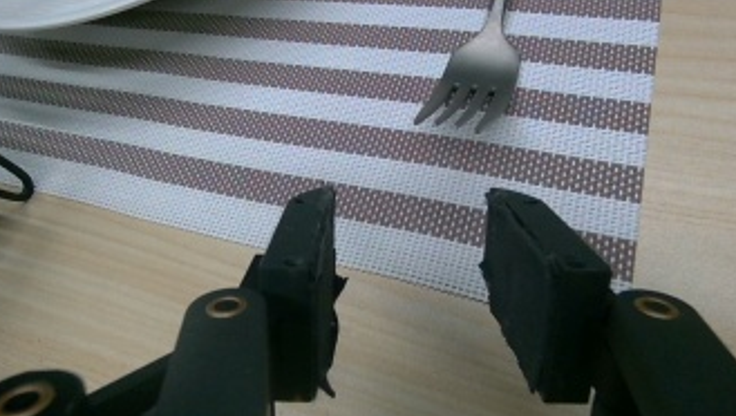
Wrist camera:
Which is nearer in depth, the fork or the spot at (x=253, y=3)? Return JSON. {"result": "fork"}
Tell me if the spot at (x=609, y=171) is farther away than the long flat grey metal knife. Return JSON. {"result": null}
